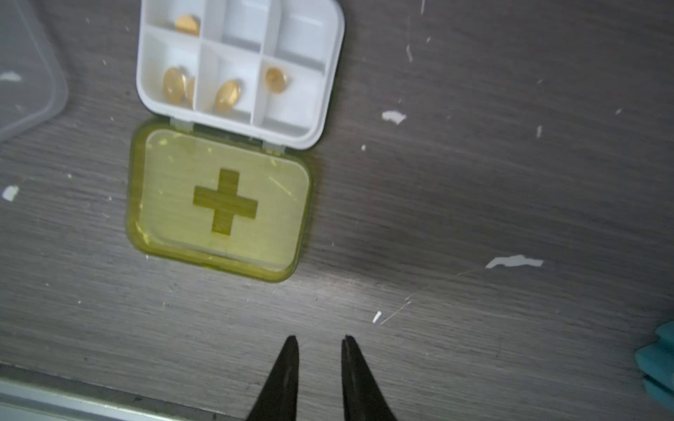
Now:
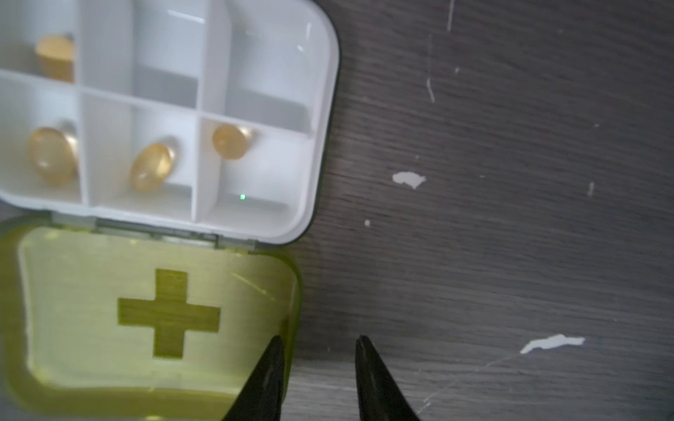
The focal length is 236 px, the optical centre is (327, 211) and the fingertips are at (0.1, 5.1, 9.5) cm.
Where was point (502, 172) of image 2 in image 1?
[465, 115]
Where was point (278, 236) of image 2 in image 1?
[300, 142]
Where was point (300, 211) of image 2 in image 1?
[315, 126]
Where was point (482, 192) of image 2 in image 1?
[449, 129]
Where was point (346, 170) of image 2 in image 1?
[349, 108]
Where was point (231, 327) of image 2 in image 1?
[264, 217]
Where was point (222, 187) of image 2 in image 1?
[267, 112]
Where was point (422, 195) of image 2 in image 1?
[403, 129]
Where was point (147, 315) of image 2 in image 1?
[211, 202]
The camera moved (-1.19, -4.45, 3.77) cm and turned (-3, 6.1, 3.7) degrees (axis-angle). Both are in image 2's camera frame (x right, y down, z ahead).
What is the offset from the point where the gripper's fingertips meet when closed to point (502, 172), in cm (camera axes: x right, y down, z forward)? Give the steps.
Same point in image 1: (465, 115)
Lens distortion: small, but non-square pixels can throw off triangulation
Depth by eye ≈ 9.1 cm
Right of the camera = (x - centre x) · depth / focal length = (502 - 327) · 9.1 / 236 = 6.7 cm
Down from the camera = (y - centre y) · depth / focal length = (172 - 211) · 9.1 / 236 = -1.5 cm
From the fingertips = (right, down, depth) - fingertips = (6.7, -1.5, 9.1) - (0.1, 5.1, 9.5) = (6.6, -6.6, -0.4) cm
If I closed now, would that point be between the fingertips? no
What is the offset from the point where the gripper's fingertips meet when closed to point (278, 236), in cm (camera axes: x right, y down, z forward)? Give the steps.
Same point in image 1: (300, 142)
Lens distortion: small, but non-square pixels can throw off triangulation
Depth by eye ≈ 8.0 cm
Right of the camera = (x - centre x) · depth / focal length = (278 - 327) · 8.0 / 236 = -1.7 cm
Down from the camera = (y - centre y) · depth / focal length = (236 - 211) · 8.0 / 236 = 0.8 cm
From the fingertips = (right, down, depth) - fingertips = (-1.7, 0.8, 8.0) - (0.1, 5.1, 9.5) = (-1.8, -4.3, -1.5) cm
If I closed now, would that point be between the fingertips? no
